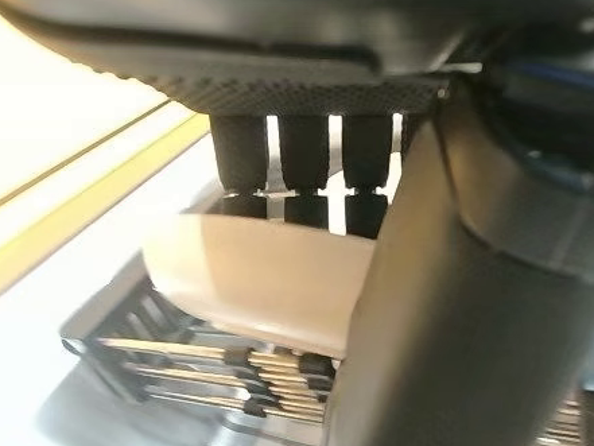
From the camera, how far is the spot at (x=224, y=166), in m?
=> 0.129 m.
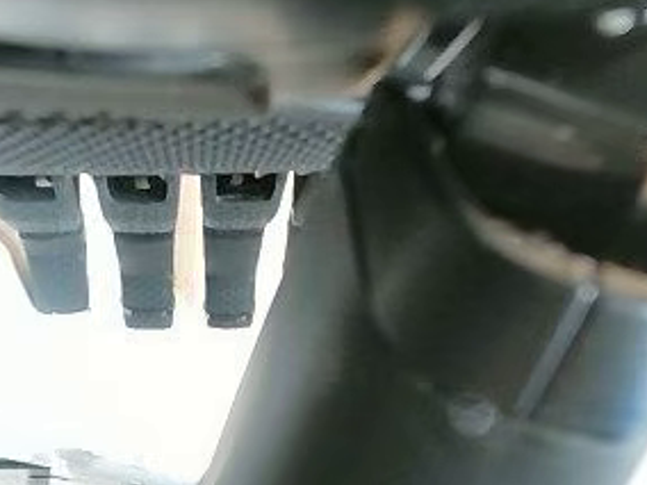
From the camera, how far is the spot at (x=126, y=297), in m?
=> 0.169 m.
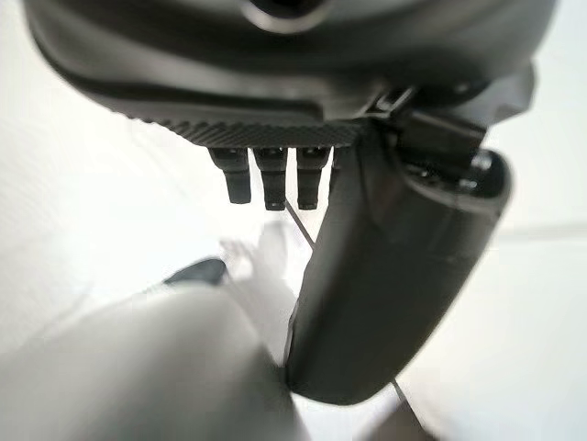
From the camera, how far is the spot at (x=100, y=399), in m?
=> 0.108 m.
